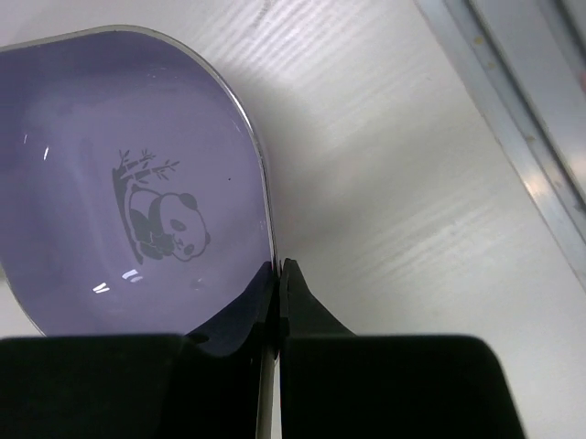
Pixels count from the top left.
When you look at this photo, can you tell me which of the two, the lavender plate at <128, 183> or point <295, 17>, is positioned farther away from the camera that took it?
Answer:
The lavender plate at <128, 183>.
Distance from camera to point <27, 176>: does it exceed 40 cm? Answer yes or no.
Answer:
No.
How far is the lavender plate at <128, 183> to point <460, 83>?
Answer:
15.8 cm.
